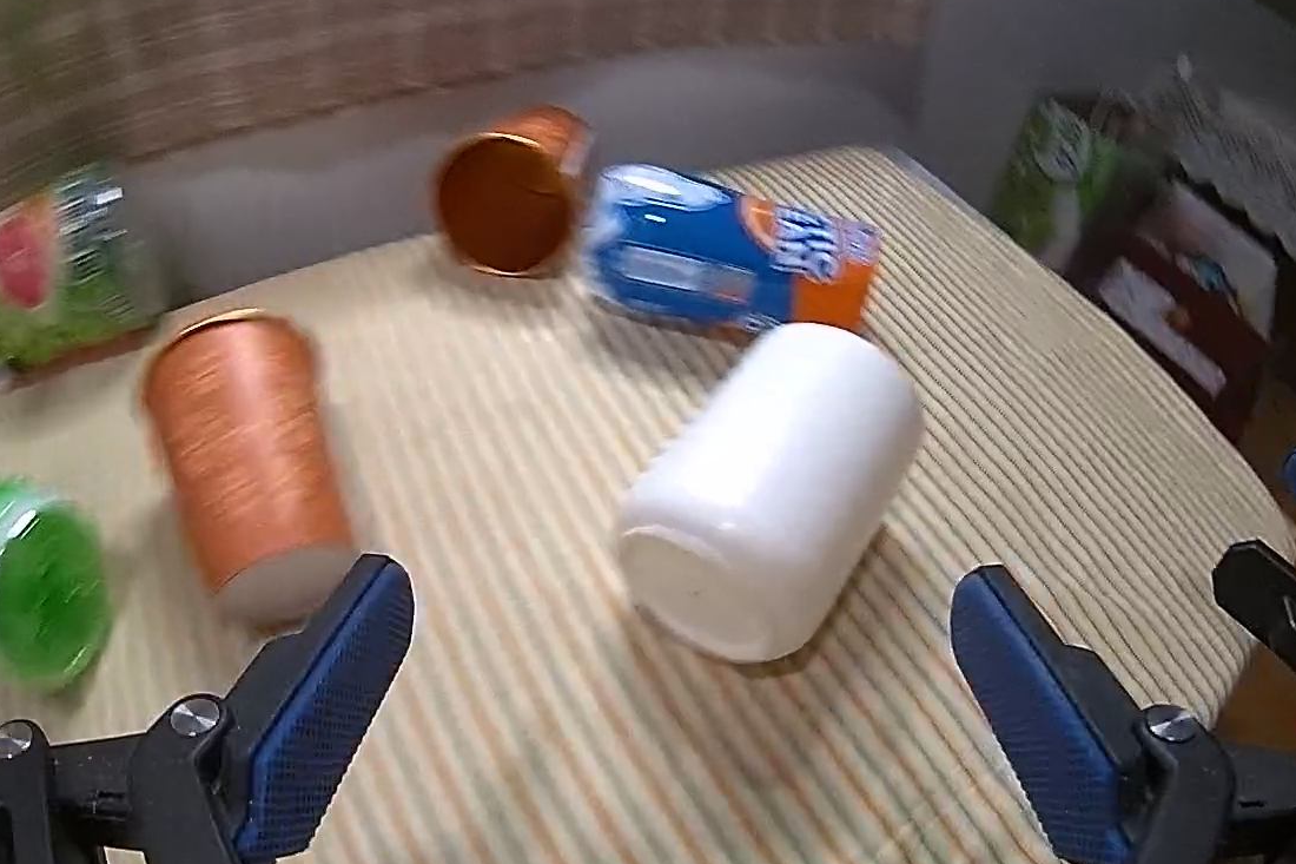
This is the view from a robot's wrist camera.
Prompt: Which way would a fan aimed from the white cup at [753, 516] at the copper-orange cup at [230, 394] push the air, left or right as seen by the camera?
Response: left

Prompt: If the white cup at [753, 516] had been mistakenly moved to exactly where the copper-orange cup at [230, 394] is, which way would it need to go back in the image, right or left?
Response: right

